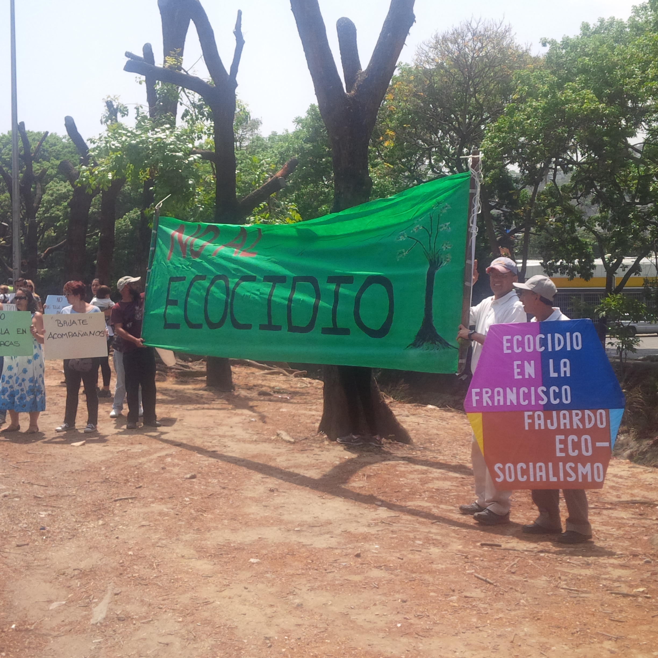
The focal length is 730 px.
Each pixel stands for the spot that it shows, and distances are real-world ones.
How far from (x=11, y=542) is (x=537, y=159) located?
19.2m

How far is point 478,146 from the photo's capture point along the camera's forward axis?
26.0m

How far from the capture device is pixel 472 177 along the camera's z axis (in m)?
6.14

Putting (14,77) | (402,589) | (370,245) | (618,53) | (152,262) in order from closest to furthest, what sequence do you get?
(402,589) < (370,245) < (152,262) < (618,53) < (14,77)

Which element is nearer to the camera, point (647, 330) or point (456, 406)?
point (456, 406)

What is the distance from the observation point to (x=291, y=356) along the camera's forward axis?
7371 mm

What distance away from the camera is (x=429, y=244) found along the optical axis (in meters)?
6.51

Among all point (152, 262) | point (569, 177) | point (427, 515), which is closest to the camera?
point (427, 515)

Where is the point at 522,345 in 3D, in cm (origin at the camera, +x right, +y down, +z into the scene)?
(136, 11, 514)

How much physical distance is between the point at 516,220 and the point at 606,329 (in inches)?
365

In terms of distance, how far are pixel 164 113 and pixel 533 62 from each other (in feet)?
54.1

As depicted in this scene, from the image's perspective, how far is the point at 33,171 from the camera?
32.3m

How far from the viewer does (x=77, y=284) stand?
28.6ft

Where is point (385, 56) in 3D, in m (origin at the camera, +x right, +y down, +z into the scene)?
(0.65, -3.11, 8.38)

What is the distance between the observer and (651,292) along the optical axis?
18.5 meters

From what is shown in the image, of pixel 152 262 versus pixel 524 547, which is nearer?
pixel 524 547

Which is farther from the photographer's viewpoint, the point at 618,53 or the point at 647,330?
the point at 647,330

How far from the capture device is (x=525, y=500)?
6270mm

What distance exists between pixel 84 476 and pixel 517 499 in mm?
3947

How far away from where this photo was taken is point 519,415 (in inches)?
203

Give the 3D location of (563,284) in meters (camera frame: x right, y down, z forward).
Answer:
(10.72, -2.02, 33.50)

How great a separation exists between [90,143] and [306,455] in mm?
8530

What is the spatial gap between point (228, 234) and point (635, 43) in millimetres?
15672
